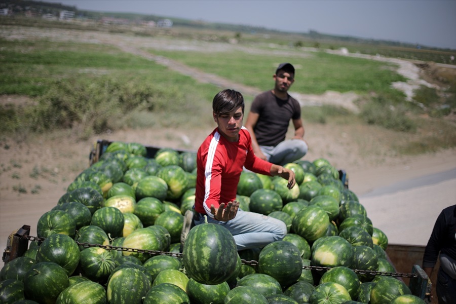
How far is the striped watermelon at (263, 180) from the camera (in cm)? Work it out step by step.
Edge pixels: (255, 173), (272, 188)
Real span ≈ 28.7 cm
Apparent span = √((272 - 255)² + (188 - 173)²) = 23 px
Focal length ≈ 370 px
Depth = focal length · real span / apparent span = 370 · 28.7 / 23 = 461.7 cm
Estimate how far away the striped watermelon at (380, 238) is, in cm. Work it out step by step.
Edge pixels: (373, 227), (385, 250)
Real span ≈ 29.4 cm
Apparent span = √((385 - 373)² + (250 - 227)²) = 26 px
Depth = focal length · real span / apparent span = 370 · 29.4 / 26 = 418.4 cm
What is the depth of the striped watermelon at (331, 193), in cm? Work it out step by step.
Edge pixels: (320, 188), (341, 198)
Real span ≈ 27.3 cm
Apparent span = √((341 - 320)² + (198 - 188)²) = 23 px
Depth = focal length · real span / apparent span = 370 · 27.3 / 23 = 439.2 cm
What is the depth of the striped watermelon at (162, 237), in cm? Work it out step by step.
Edge pixels: (151, 225), (168, 250)
Real span ≈ 30.5 cm
Apparent span = √((168 - 151)² + (250 - 225)²) = 30 px
Depth = focal length · real span / apparent span = 370 · 30.5 / 30 = 376.2 cm
